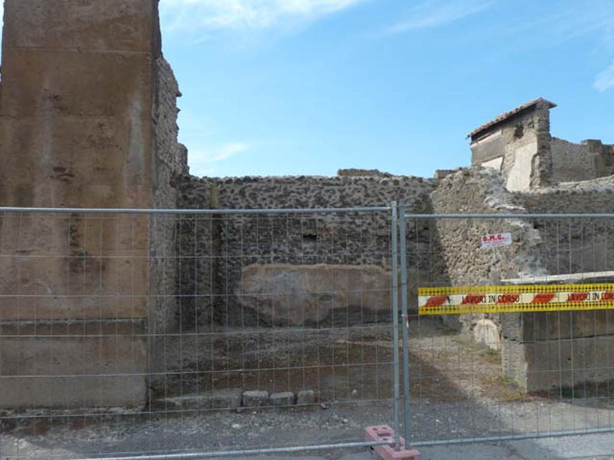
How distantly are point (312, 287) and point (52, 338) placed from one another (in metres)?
6.17

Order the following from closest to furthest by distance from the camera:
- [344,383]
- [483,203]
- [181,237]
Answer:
[344,383], [483,203], [181,237]

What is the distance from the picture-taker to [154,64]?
6445mm

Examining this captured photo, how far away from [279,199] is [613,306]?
757cm

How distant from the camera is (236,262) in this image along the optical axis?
1136cm

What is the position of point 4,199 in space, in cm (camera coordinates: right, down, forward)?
(-359, -37, 597)

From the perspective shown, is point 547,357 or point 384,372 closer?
point 547,357

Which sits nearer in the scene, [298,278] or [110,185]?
[110,185]

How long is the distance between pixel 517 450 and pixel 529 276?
11.8 ft

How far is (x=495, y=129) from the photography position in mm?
21609

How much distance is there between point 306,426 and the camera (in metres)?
5.30

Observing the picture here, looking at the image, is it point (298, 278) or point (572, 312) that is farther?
point (298, 278)

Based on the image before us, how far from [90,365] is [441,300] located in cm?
411

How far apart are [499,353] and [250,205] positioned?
244 inches

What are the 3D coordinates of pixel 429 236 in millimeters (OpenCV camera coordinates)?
(2899, 164, 11961)

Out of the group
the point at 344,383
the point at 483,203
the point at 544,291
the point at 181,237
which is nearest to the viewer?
the point at 544,291

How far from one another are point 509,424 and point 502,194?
5006 mm

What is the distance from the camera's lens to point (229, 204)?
1161 cm

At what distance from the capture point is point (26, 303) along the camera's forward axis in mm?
5938

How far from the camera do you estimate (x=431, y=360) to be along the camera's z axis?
7.79 meters

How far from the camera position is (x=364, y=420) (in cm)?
547

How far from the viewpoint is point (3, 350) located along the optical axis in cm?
584

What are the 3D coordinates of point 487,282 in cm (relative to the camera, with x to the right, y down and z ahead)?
(307, 89, 859)
